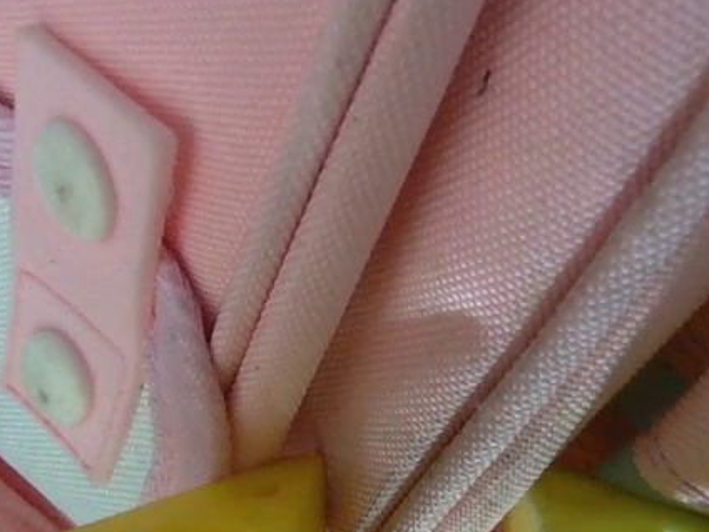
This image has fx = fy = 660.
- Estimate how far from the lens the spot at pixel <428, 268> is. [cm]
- 7.2 cm
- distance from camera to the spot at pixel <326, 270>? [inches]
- 2.9 in
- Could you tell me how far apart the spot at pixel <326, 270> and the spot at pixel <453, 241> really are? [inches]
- 0.6 in
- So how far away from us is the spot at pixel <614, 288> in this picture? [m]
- 0.061 m
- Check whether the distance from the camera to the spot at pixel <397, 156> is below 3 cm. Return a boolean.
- false
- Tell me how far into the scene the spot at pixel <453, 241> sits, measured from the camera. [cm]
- 6.9 cm
